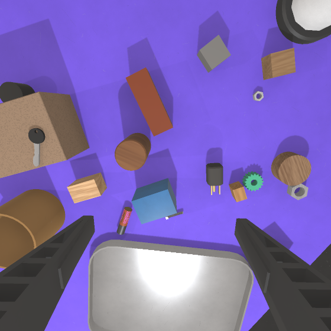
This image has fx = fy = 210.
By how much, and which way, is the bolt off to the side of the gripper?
Right 1.5cm.
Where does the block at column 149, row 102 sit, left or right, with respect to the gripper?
Left.
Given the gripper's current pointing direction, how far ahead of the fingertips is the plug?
20.5cm.
